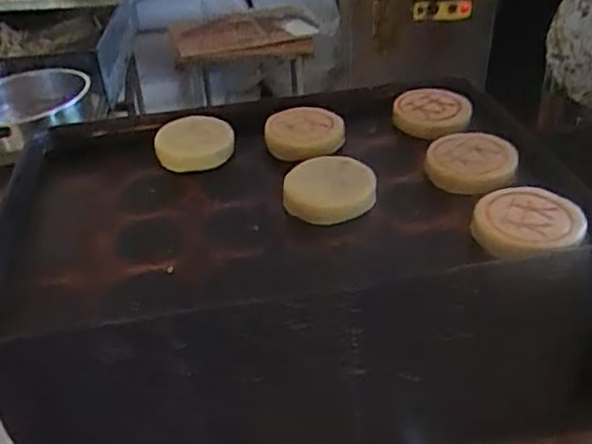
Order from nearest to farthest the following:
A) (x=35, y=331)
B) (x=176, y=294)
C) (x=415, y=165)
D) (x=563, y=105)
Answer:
1. (x=35, y=331)
2. (x=176, y=294)
3. (x=415, y=165)
4. (x=563, y=105)

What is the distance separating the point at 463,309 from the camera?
55.1 centimetres

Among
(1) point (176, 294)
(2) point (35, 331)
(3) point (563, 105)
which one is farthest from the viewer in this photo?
(3) point (563, 105)

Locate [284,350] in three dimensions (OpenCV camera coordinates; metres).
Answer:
(-0.010, 0.116, 0.554)

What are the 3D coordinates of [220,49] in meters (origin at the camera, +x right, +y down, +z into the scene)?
(-0.272, -0.622, 2.201)

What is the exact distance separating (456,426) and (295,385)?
0.607ft

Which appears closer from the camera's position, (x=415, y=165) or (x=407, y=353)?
(x=407, y=353)

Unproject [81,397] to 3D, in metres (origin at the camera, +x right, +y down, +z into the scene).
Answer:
(-0.192, 0.157, 0.548)

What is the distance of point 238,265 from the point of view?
0.606 m

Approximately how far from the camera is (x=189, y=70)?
2.497 metres

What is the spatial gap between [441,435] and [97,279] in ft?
1.263

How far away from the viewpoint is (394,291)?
0.519 metres

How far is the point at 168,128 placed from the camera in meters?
0.782

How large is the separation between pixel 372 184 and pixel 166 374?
284 mm

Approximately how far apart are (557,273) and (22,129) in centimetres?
125.0

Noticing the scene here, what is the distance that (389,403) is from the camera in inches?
24.19

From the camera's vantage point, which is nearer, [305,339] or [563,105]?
[305,339]

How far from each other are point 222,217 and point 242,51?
1.639m

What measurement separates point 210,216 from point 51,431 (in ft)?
0.872

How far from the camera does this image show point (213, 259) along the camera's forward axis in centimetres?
61.7

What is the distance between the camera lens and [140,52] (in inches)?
98.61

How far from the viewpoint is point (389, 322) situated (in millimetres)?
549

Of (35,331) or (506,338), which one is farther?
(506,338)
